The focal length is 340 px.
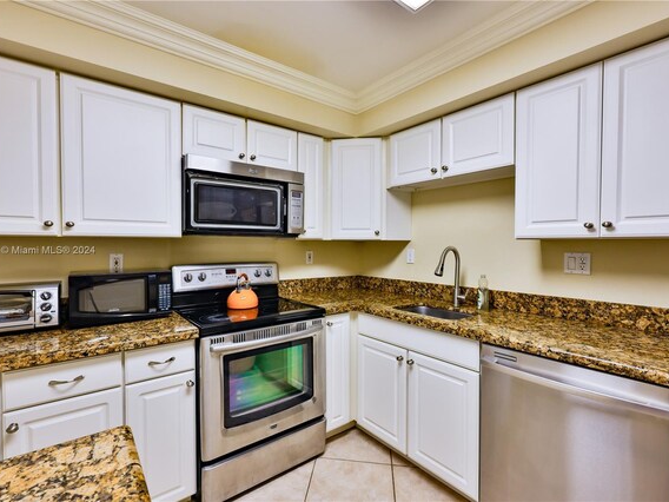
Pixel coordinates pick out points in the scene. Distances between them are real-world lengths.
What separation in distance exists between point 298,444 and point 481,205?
186cm

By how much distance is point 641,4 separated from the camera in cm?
134

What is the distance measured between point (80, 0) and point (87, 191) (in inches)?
32.6

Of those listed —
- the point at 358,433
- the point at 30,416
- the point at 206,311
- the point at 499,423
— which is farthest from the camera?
the point at 358,433

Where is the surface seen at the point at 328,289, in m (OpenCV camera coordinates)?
(-0.06, 0.33, 2.89)

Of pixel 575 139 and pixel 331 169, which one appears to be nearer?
pixel 575 139

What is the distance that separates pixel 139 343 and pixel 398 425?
1486 millimetres

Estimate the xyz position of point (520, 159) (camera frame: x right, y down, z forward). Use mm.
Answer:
(946, -468, 1777)

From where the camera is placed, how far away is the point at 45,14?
1402 millimetres

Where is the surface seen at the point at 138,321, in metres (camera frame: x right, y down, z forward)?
(-1.00, 0.36, 1.69)

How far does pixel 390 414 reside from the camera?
206 centimetres

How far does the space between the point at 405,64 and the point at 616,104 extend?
1.12 m

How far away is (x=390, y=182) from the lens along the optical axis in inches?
97.9

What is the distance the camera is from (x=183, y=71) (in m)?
1.75

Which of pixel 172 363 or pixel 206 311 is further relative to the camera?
pixel 206 311

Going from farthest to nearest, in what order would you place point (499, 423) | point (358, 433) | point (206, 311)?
point (358, 433) > point (206, 311) > point (499, 423)

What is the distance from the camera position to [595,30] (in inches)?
56.9

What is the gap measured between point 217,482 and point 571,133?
2.36 metres

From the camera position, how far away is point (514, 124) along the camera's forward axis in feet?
5.93

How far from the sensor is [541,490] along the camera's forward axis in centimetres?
142

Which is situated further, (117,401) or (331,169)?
(331,169)

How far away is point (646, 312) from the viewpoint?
163cm

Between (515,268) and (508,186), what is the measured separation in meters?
0.50
